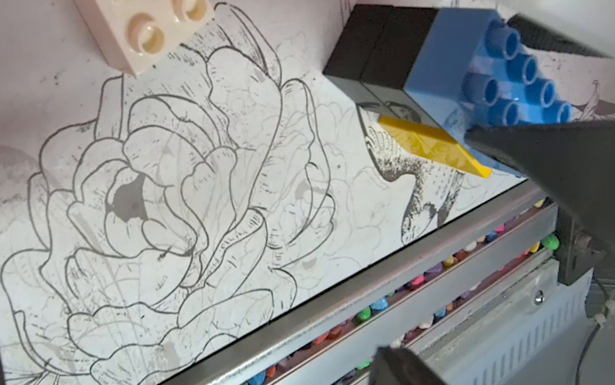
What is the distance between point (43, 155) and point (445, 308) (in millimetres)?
262

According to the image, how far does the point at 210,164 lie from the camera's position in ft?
0.592

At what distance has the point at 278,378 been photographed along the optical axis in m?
0.243

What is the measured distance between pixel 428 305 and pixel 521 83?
16.1cm

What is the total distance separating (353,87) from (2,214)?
13.5 centimetres

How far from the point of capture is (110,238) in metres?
0.160

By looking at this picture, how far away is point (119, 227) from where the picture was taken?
6.35 inches

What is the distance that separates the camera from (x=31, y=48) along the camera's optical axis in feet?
0.404

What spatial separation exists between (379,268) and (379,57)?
0.123 metres

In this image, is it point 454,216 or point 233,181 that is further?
point 454,216

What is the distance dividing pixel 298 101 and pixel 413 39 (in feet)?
0.158

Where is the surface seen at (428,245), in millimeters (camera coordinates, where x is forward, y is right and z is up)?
(305, 62, -25)

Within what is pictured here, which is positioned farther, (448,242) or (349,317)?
(448,242)

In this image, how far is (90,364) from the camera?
0.558ft

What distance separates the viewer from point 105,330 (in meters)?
0.170

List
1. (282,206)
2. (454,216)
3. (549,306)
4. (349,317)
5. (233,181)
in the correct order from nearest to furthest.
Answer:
(233,181)
(282,206)
(349,317)
(454,216)
(549,306)

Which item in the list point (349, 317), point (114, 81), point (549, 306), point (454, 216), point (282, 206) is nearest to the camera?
point (114, 81)

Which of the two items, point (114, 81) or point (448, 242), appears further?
point (448, 242)

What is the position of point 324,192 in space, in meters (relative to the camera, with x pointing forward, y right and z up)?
(0.228, 0.005, 0.001)

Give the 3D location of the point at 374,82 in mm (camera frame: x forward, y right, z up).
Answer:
(188, 23, 38)

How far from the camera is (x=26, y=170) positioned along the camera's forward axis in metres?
0.133

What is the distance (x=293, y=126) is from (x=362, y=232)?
73 mm

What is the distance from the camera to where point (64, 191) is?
14.4 cm
